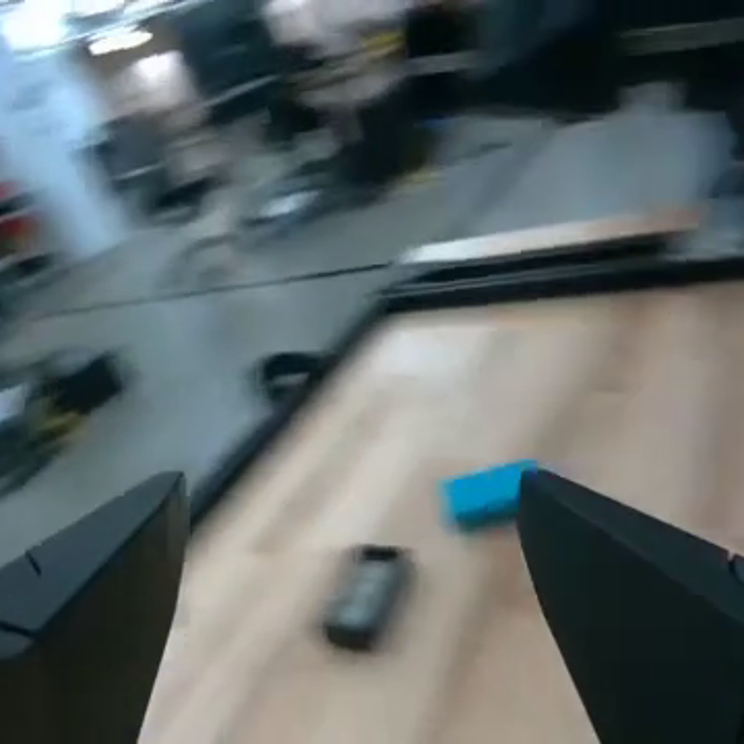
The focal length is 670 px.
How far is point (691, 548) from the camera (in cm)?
7.6
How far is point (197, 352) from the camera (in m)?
3.512
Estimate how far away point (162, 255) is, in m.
5.111
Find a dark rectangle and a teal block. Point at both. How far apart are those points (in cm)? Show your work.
Dark rectangle: at (362, 592), depth ≈ 37.3 cm
Teal block: at (486, 492), depth ≈ 40.0 cm
Gap across the image ≈ 9.2 cm
Depth gap = 40.0 − 37.3 = 2.7 cm
Distance = √(gap across the image² + depth gap²) = √(9.2² + 2.7²) = 9.6 cm
